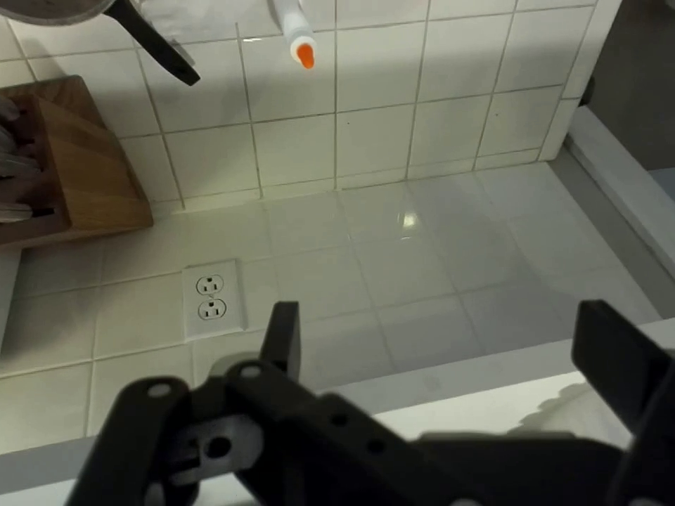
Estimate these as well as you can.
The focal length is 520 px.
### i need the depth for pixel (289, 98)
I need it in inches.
About 25.7 in.

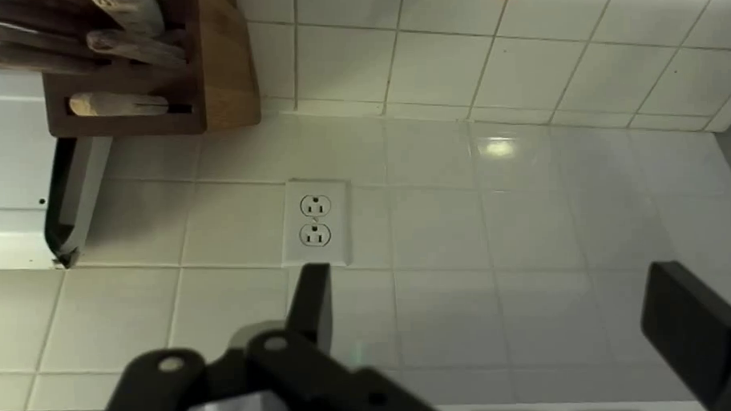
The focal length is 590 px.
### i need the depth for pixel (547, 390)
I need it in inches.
About 22.5 in.

